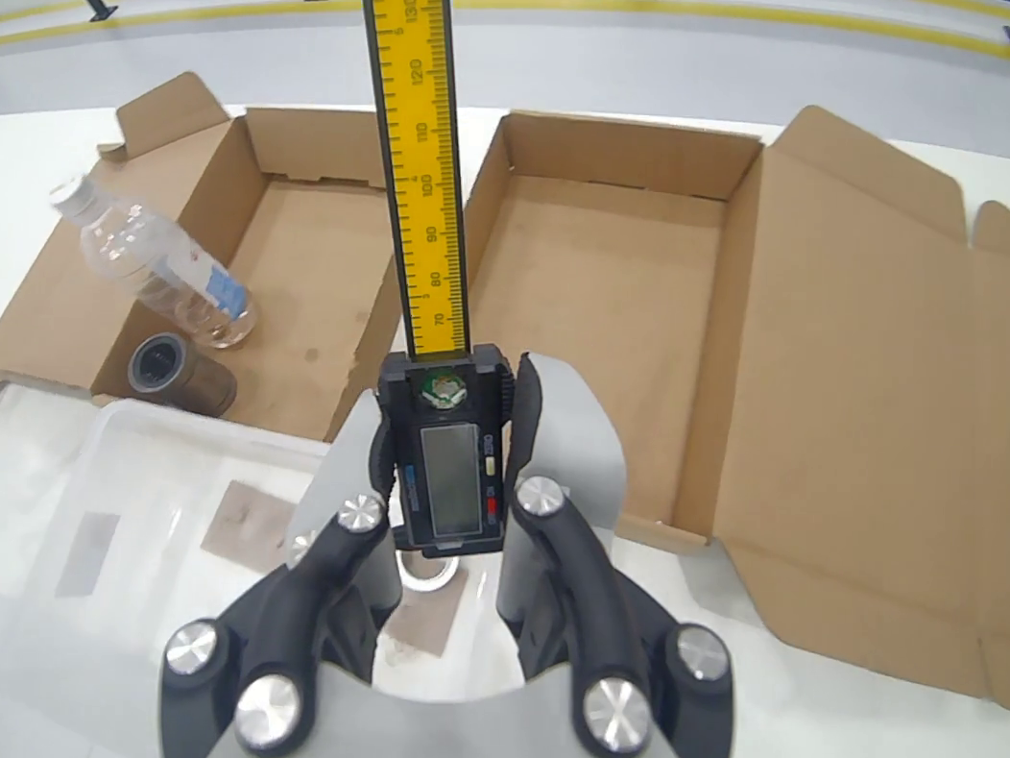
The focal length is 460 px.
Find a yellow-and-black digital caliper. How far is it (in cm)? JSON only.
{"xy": [446, 396], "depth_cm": 11.6}
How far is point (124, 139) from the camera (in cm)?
53.0
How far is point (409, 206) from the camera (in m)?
0.100
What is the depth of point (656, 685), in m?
0.067
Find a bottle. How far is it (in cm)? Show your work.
Location: (131, 244)
Edges: (53, 190), (251, 327)
Span in pixels = √((251 − 53)² + (327 − 190)²) = 241 px
Physical span ≈ 17.4 cm
Depth = focal length × physical span ÷ span in pixels = 460 × 17.4 ÷ 241 = 33.2 cm
